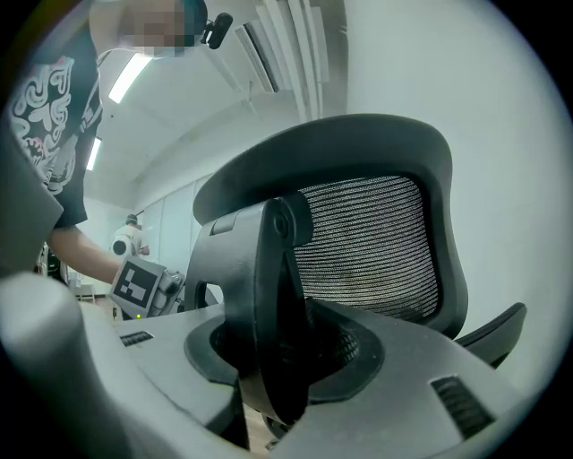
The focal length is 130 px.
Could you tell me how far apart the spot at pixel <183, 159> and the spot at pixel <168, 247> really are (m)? 1.78 meters.
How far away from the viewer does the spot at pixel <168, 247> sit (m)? 1.92 meters.
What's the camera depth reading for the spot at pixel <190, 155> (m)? 2.13 meters.
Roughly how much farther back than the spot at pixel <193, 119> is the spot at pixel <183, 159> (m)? 0.52 meters.
